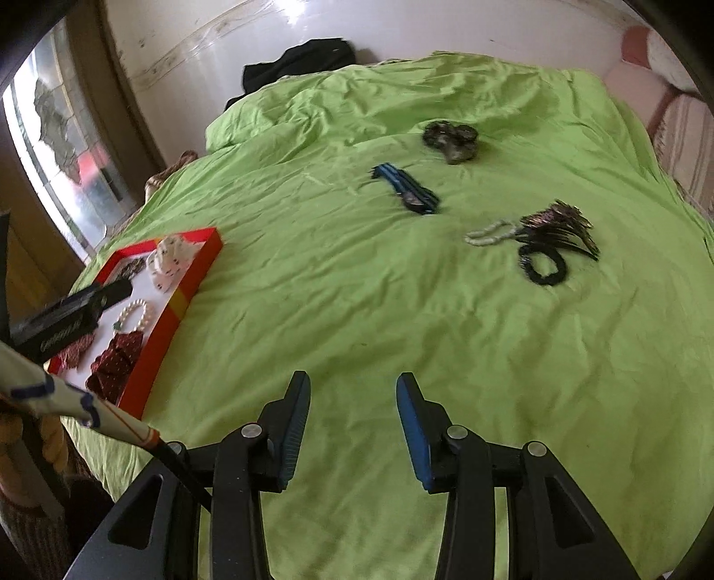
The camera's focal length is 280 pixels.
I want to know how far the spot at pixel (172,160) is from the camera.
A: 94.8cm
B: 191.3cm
A
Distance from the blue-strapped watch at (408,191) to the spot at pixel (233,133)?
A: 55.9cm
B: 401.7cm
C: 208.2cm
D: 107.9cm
A
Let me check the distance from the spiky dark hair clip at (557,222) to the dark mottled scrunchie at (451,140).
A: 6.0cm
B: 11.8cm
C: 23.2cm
C
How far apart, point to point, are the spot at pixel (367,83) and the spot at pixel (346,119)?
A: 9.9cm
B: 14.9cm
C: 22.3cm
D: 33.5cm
A
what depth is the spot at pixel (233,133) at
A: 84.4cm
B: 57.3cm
B
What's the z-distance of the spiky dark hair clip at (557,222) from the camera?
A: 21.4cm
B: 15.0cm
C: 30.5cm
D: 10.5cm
A
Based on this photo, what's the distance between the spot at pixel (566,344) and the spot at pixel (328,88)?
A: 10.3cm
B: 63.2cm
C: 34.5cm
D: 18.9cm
B
